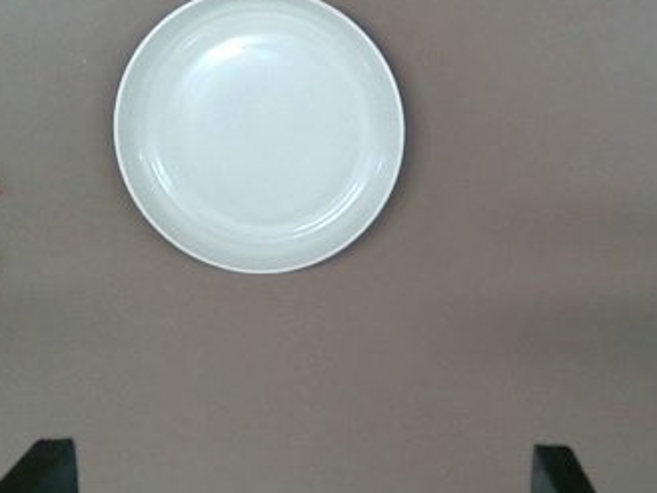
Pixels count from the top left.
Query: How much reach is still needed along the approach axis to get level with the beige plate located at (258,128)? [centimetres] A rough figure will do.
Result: 39
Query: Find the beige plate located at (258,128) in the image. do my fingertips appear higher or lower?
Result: lower
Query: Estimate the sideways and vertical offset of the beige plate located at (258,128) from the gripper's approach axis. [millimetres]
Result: left by 59 and up by 51
